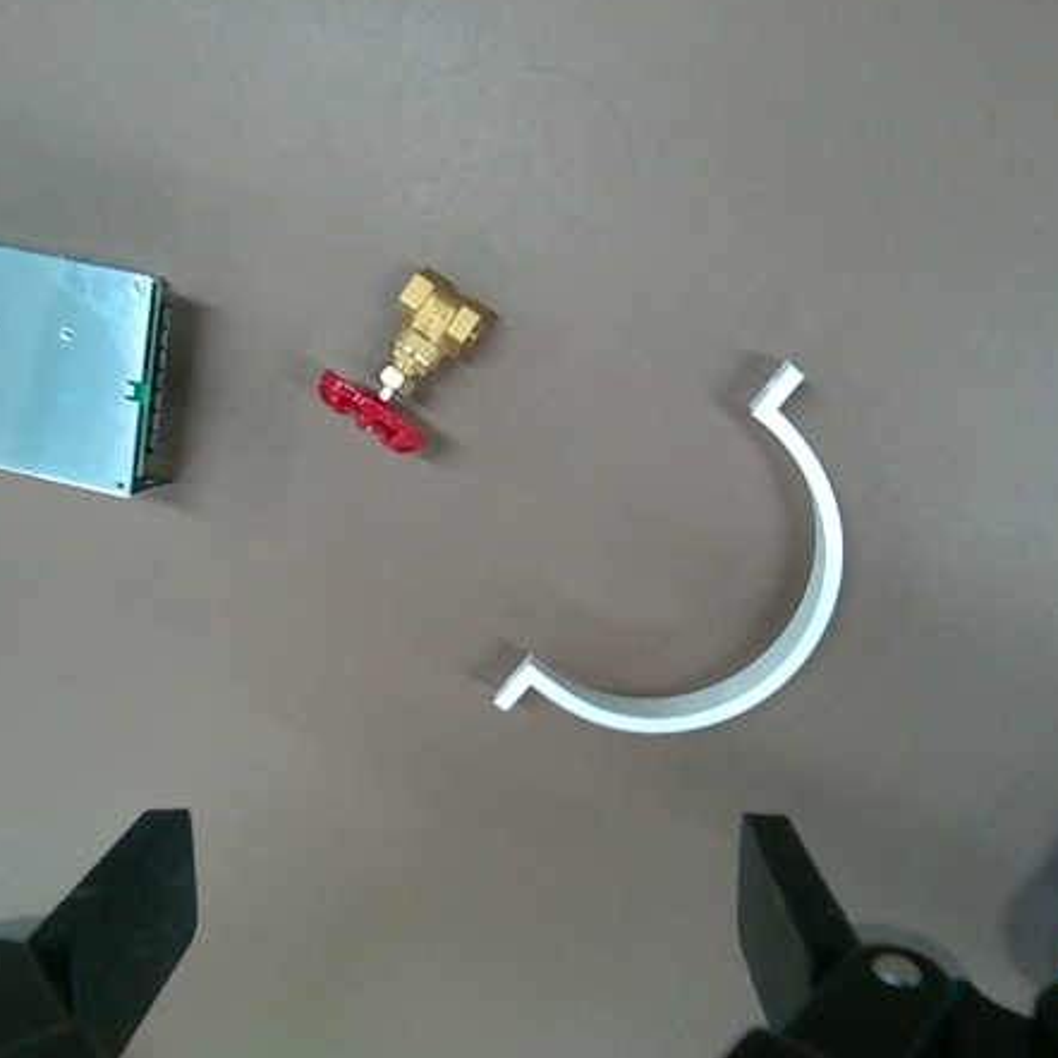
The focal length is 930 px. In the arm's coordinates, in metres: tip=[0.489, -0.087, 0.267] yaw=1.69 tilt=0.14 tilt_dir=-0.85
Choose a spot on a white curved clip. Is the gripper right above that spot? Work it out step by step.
White curved clip: pixel (733, 695)
Spot straight below the gripper: (570, 548)
Offset right in the image ≈ 0.073 m
Offset up in the image ≈ -0.064 m
Image right, in the arm's axes = (cos(yaw), sin(yaw)) = (cos(1.69), sin(1.69)) = (-0.119, 0.993)
Image up, in the arm's axes = (-sin(yaw), cos(yaw)) = (-0.993, -0.119)
Move = offset right · image right + offset up · image up = 0.073 · (-0.119, 0.993) + (-0.064) · (-0.993, -0.119) = (0.055, 0.080) m
Goal = tip + move = (0.489, -0.087) + (0.055, 0.080) = (0.544, -0.007) m
Length of the move = √(0.055² + 0.080²) = 0.097 m
Lined up (within 0.02 m)? 0.097 ≥ 0.02, so no
